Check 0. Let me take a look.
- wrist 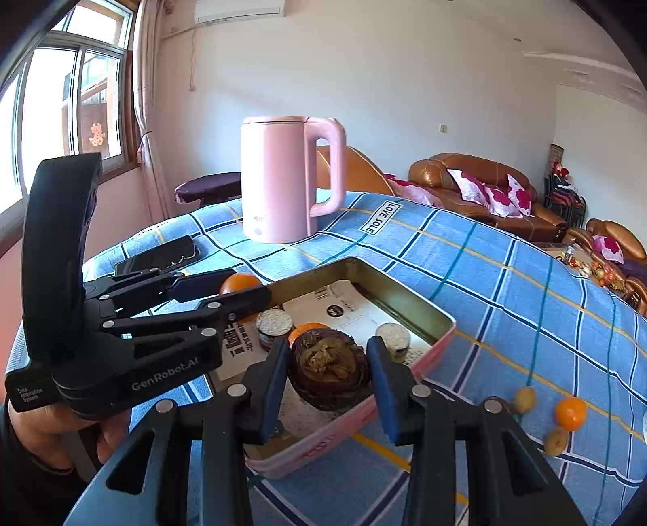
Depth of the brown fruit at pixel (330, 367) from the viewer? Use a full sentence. Seen from the camera, the brown fruit at pixel (330, 367) lies at a depth of 0.11 meters.
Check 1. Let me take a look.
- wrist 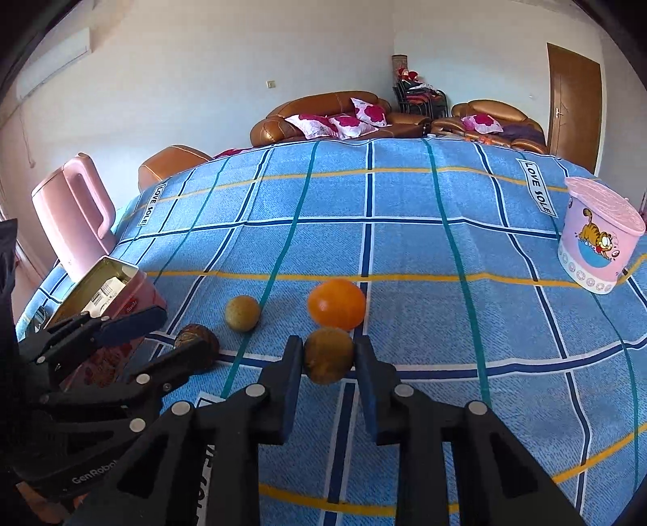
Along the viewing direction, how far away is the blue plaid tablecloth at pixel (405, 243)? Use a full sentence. The depth of the blue plaid tablecloth at pixel (405, 243) is 0.21 meters.
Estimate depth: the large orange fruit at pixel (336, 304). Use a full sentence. Relative to the camera, the large orange fruit at pixel (336, 304) sits at a depth of 0.15 meters.
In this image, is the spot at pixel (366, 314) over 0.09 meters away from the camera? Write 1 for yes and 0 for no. 1
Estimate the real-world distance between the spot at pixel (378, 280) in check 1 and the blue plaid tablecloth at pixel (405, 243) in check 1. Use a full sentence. The distance from the spot at pixel (378, 280) in check 1 to the blue plaid tablecloth at pixel (405, 243) in check 1 is 0.05 meters.
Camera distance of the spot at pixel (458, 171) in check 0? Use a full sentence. In camera coordinates, the spot at pixel (458, 171) in check 0 has a depth of 1.97 meters.
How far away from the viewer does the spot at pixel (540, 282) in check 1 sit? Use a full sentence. The spot at pixel (540, 282) in check 1 sits 0.16 meters from the camera.
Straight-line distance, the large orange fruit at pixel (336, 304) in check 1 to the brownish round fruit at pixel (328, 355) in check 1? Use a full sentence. Measured in 3D, the distance from the large orange fruit at pixel (336, 304) in check 1 to the brownish round fruit at pixel (328, 355) in check 1 is 0.05 meters.
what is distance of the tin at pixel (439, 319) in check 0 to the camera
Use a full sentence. The tin at pixel (439, 319) in check 0 has a depth from the camera of 0.21 meters.
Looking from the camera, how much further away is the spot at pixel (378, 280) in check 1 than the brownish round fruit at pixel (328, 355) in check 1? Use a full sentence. Behind the brownish round fruit at pixel (328, 355) in check 1, at a greater camera distance, sits the spot at pixel (378, 280) in check 1, by 0.08 meters.
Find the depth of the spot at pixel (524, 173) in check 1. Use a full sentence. Measured from the camera, the spot at pixel (524, 173) in check 1 is 0.23 meters away.
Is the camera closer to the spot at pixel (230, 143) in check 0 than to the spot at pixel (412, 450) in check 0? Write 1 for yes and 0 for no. 0
